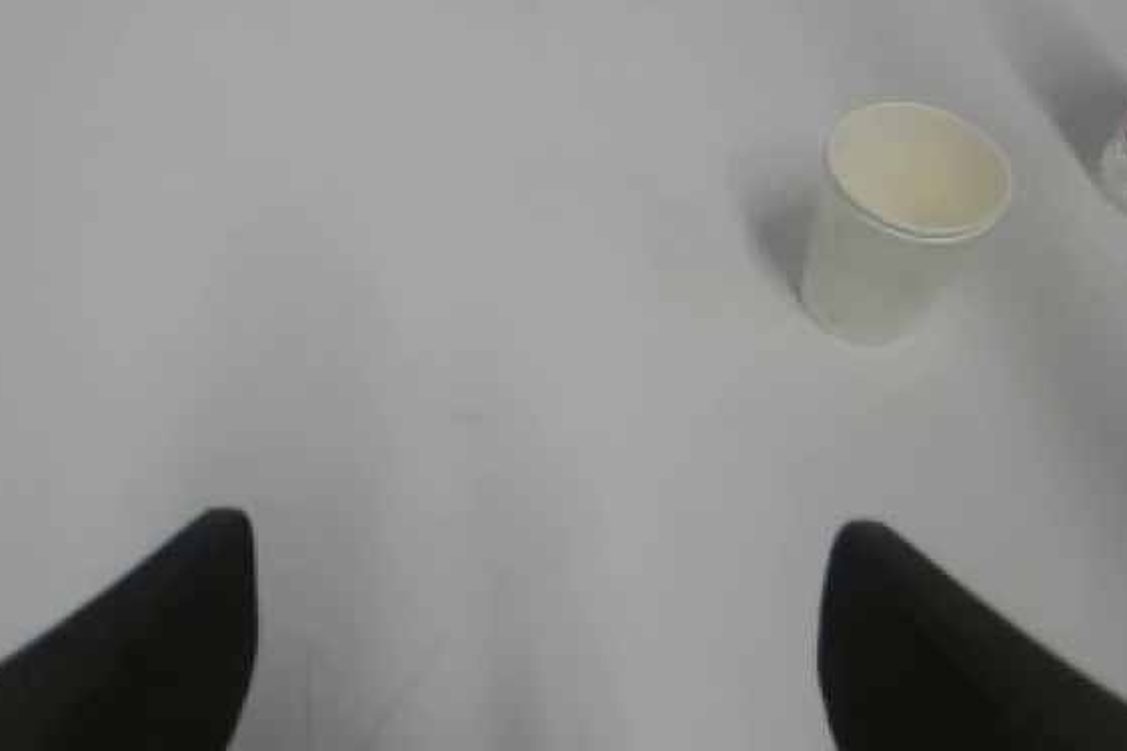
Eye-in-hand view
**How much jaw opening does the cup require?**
6.1 cm.

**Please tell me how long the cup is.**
9.9 cm.

